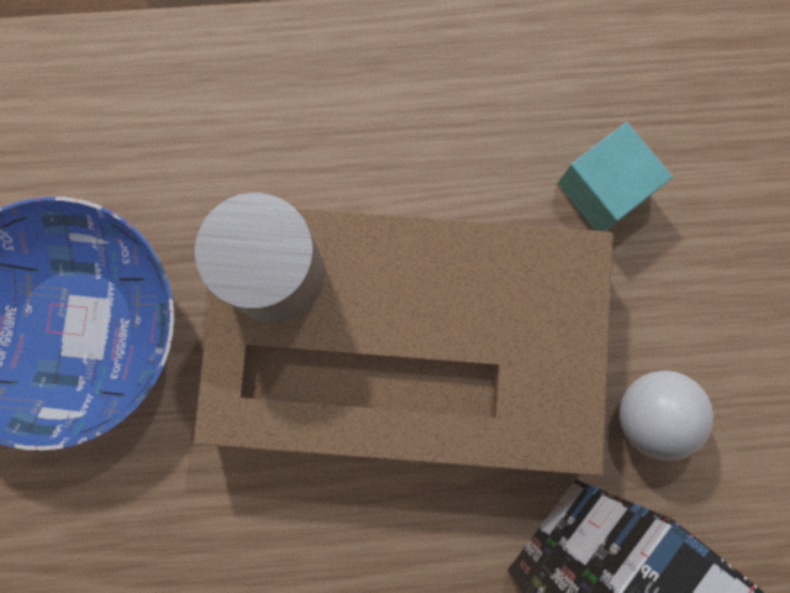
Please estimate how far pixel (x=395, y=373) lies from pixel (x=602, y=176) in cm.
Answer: 14.1
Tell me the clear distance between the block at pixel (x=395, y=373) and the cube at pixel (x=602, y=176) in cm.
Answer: 1.0
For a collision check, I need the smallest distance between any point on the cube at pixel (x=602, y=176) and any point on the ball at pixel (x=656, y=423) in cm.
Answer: 7.6
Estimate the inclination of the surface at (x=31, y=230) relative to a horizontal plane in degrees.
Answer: 49
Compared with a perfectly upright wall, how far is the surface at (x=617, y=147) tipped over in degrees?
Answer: 90
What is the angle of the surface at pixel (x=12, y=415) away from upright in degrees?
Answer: 41
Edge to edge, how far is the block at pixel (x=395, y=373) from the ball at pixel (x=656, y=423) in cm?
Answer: 1.4
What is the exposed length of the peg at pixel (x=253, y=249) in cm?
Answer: 5.9
